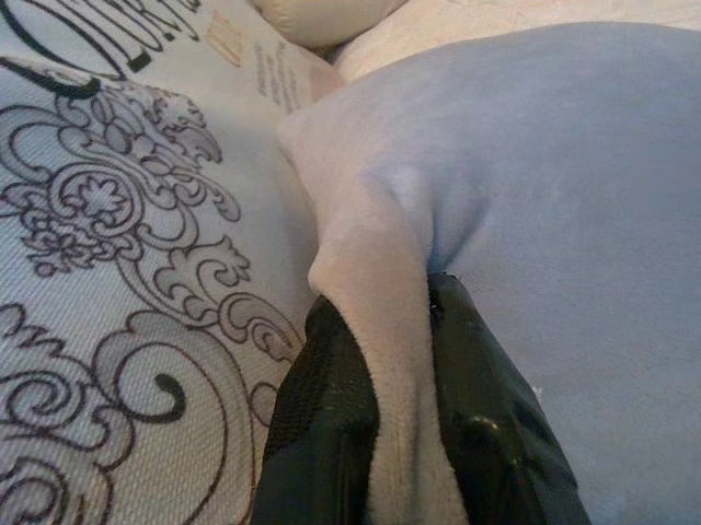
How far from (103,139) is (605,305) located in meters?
0.158

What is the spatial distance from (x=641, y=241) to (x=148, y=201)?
0.460 feet

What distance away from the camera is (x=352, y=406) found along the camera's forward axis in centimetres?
5.7

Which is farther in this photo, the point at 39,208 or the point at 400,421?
the point at 39,208

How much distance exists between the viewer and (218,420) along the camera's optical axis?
0.106 meters

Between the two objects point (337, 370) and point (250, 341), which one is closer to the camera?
point (337, 370)

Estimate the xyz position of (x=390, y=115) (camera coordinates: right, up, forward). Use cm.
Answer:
(1.1, 4.2, 12.8)

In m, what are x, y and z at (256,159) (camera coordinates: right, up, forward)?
(-0.049, 0.053, 0.226)

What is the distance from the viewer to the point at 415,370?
0.065m

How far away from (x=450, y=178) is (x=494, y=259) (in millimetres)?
21

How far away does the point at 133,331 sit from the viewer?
10.9 cm

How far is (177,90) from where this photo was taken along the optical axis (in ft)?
0.730

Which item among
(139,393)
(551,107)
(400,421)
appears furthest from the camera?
(551,107)

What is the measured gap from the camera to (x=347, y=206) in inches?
3.44

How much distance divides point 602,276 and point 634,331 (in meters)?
0.014

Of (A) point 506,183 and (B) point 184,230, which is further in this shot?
(B) point 184,230

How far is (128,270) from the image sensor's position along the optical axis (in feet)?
0.395

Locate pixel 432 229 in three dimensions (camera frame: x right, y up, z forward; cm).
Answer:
(1.7, 0.7, 9.7)

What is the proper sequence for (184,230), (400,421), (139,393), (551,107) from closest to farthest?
1. (400,421)
2. (139,393)
3. (551,107)
4. (184,230)

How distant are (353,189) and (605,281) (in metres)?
0.062

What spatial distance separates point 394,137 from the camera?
0.378ft

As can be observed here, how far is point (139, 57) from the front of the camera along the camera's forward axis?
9.01 inches

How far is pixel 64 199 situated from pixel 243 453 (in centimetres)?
8.4
